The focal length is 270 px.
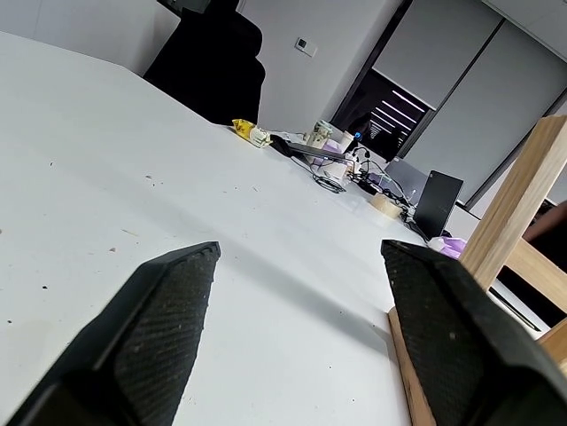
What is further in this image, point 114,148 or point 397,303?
point 114,148

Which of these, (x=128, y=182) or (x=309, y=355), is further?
(x=128, y=182)

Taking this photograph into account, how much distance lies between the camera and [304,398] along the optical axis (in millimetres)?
162

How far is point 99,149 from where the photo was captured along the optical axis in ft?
0.889

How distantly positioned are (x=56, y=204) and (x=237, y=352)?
6.25 inches

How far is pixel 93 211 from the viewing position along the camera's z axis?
0.645ft

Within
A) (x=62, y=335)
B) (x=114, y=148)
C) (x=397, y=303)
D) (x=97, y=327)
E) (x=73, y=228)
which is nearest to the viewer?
(x=97, y=327)

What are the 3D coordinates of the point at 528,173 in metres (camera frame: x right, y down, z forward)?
(0.196, -0.048, 0.224)

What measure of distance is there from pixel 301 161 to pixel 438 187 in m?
0.577

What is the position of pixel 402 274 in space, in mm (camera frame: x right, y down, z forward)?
(34, 14, 84)

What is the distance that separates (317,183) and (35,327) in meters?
0.686

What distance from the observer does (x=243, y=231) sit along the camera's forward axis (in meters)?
0.291

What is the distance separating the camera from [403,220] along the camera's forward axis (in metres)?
1.090

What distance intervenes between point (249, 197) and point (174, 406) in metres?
0.325

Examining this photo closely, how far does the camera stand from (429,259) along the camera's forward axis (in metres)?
0.072

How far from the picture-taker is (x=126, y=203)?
0.224 meters

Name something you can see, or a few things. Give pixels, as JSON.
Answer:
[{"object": "small wall plate", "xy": [306, 46]}]

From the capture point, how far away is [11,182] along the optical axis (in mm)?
177
